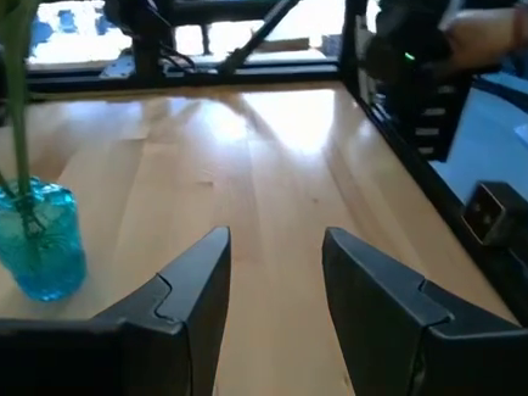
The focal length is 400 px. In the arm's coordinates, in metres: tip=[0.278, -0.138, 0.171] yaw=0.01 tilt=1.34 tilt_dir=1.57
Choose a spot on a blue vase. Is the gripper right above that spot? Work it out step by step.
Blue vase: at (28, 224)
Where the gripper would land: below the picture
Error right in the picture ≈ -0.166 m
Error up in the picture ≈ 0.151 m
Picture right, in the arm's axes = (cos(yaw), sin(yaw)) = (cos(0.01), sin(0.01)) = (1.000, 0.010)
Picture up, in the arm's axes = (-sin(yaw), cos(yaw)) = (-0.010, 1.000)
Move = error right × picture right + error up × picture up = -0.166 × (1.000, 0.010) + 0.151 × (-0.010, 1.000) = (-0.168, 0.149) m
Goal = tip + move = (0.278, -0.138) + (-0.168, 0.149) = (0.110, 0.011) m
Distance to move = √((-0.168)² + 0.149²) = 0.225 m
Lined up (within 0.02 m)? 0.225 ≥ 0.02, so no
